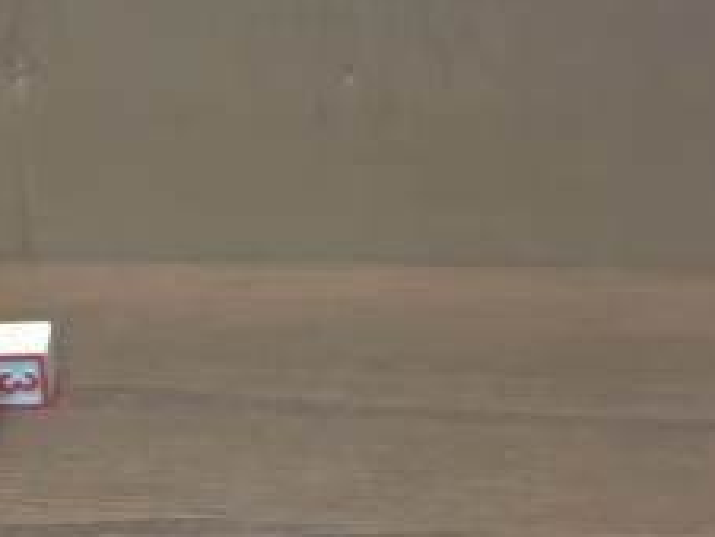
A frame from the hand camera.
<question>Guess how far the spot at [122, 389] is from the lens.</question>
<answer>I'd say 48.8 centimetres.</answer>
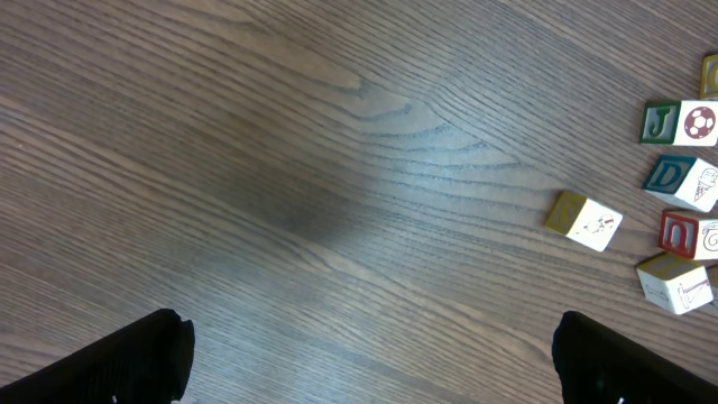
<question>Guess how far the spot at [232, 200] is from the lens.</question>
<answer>I'd say 26.6 centimetres.</answer>
